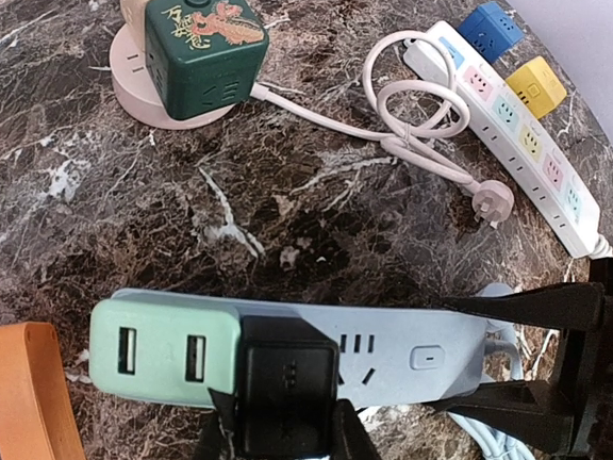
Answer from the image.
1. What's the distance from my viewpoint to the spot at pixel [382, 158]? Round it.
Close to 29 centimetres.
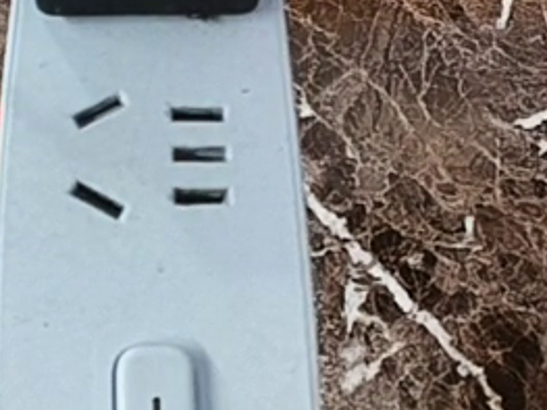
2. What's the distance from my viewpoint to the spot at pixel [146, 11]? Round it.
Close to 10 centimetres.
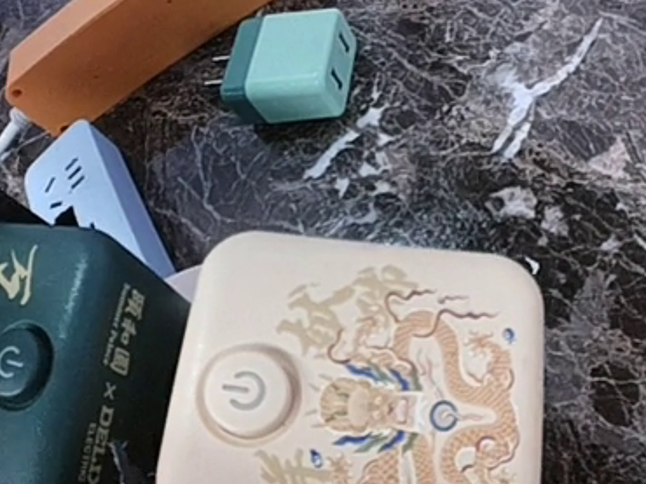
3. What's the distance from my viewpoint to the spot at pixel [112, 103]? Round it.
Close to 29 centimetres.
